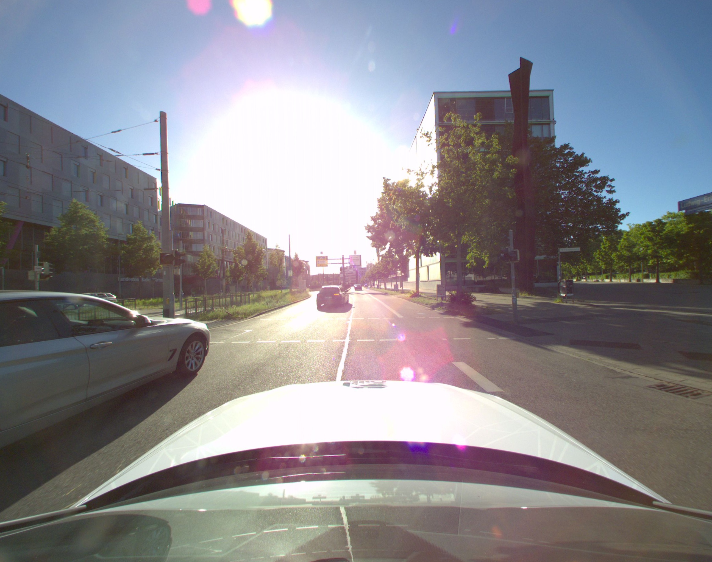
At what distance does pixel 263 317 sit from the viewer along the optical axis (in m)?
13.2

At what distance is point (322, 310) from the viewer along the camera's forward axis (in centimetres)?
1592

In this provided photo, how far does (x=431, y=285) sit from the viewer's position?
129 feet

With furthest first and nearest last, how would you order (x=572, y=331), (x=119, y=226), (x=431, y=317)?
(x=119, y=226) → (x=431, y=317) → (x=572, y=331)

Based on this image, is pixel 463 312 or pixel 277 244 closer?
pixel 463 312

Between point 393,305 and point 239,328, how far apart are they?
1145 cm

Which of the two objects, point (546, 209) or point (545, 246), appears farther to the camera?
point (545, 246)

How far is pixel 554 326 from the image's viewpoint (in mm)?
8845

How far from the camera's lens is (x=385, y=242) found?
22.6m

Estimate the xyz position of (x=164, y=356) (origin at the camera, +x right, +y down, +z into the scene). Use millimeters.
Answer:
(-2906, 1124, 3948)

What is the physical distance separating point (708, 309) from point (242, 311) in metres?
19.8

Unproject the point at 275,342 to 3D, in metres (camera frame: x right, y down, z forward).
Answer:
(-2.31, 1.70, 7.23)

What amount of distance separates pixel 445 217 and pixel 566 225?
63.8 feet

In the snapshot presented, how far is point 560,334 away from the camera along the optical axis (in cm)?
775

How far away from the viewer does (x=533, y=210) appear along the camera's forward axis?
20261mm

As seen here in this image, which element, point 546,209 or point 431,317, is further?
point 546,209

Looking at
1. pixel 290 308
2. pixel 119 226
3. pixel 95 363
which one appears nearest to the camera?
pixel 95 363

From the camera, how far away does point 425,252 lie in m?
22.4

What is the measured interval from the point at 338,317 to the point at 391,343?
19.3 feet

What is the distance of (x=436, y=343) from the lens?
7240mm

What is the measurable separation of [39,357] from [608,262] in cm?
6605

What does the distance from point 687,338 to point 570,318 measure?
363 cm

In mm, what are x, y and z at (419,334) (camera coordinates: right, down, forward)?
(1826, 1693, 8316)
